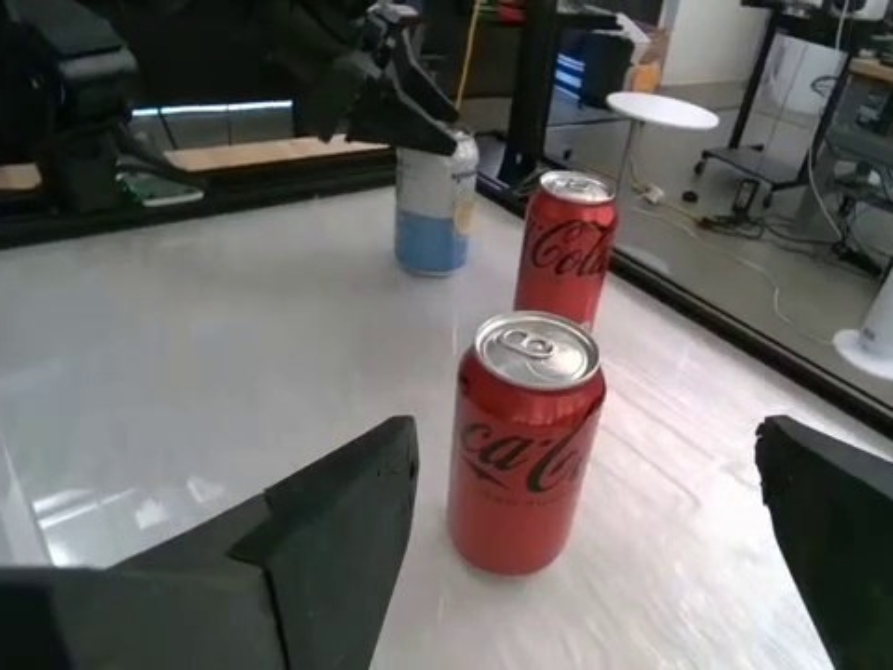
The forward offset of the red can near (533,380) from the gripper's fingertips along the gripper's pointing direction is 12.7 centimetres.
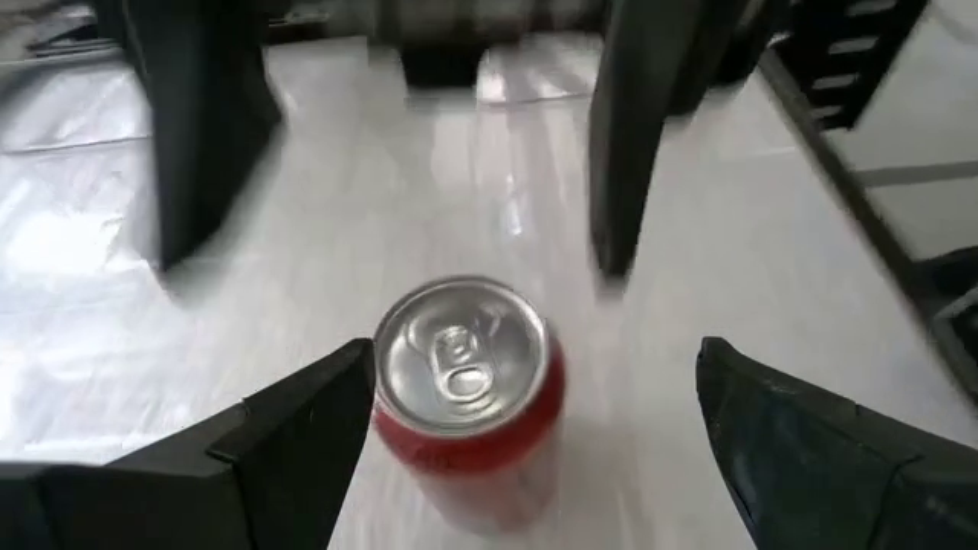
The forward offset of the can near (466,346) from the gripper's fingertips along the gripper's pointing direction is 4.3 centimetres.
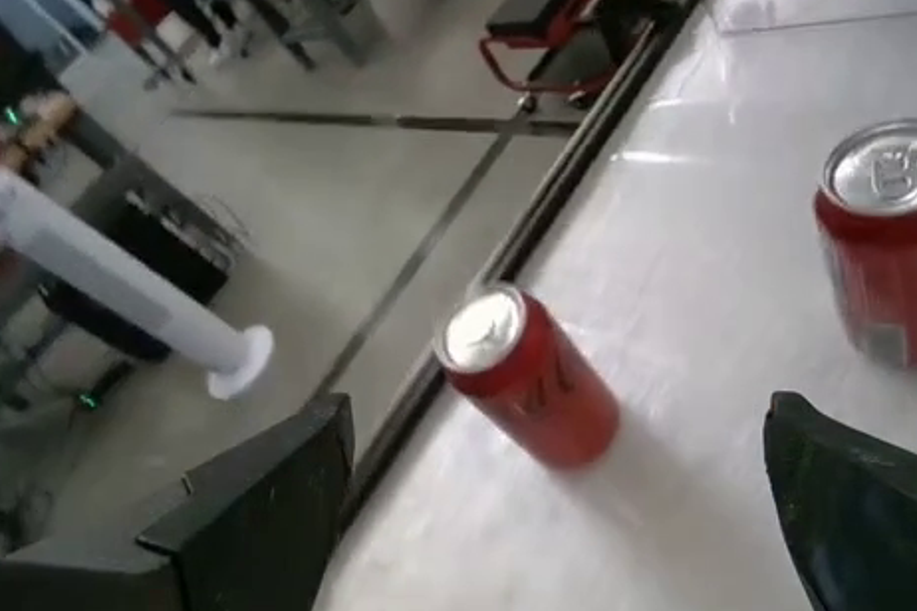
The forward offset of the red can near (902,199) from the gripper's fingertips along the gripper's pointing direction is 16.4 centimetres.
